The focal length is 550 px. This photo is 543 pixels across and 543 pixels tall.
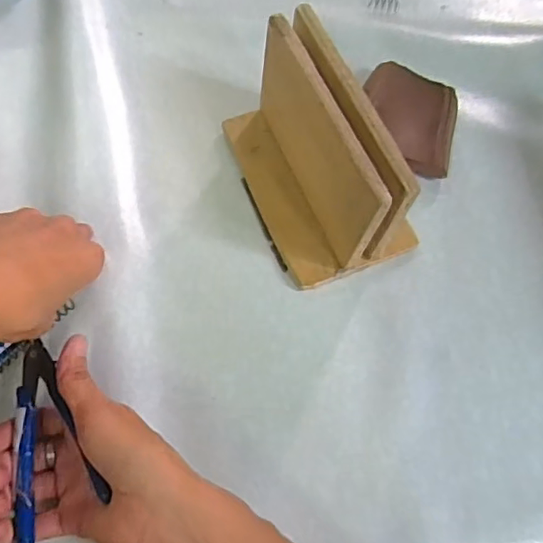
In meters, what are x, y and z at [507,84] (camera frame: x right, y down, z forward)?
(0.210, -0.167, 0.492)

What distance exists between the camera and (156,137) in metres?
0.45

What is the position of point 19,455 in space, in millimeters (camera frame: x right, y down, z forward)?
(-149, 108, 323)

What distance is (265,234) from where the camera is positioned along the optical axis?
423mm

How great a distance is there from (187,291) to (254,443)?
11.6 cm

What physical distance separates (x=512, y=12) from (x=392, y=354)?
1.154 ft

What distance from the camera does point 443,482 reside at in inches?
14.58

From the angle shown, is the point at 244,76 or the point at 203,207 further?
the point at 244,76

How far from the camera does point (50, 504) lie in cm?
33.1

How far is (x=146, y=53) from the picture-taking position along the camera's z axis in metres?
0.48

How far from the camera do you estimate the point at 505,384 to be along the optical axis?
1.303 feet

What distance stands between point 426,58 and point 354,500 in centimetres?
37.7

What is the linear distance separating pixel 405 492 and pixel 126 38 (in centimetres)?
43.1

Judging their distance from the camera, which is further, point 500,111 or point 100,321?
point 500,111

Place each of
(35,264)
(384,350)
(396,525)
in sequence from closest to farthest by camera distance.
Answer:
(35,264) → (396,525) → (384,350)

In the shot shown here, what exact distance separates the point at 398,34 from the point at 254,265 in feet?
0.87

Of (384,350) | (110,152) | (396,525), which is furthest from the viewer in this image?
(110,152)

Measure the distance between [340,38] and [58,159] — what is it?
0.27m

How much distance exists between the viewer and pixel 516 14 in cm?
51.3

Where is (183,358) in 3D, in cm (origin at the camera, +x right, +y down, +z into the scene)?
(-6.2, 6.0, 38.5)

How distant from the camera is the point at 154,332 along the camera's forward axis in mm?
389

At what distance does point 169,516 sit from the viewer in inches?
11.49

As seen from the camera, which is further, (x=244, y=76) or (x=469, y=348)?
(x=244, y=76)
